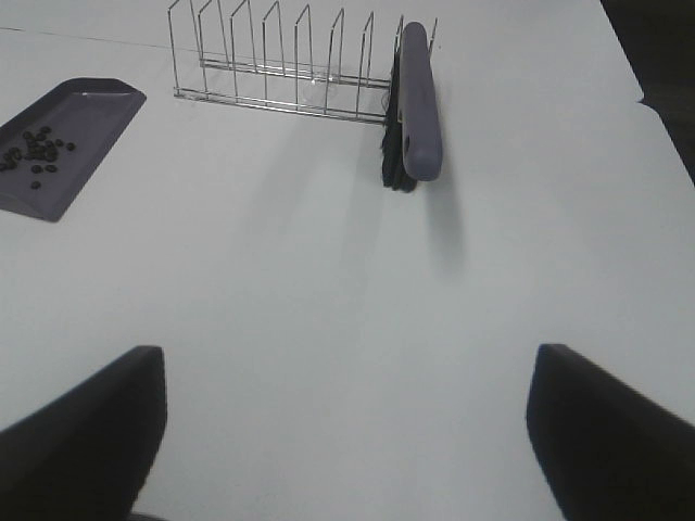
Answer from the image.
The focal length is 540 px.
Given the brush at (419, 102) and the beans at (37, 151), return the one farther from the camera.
The beans.
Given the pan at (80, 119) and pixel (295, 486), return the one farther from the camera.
The pan at (80, 119).
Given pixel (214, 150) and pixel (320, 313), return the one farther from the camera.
Pixel (214, 150).
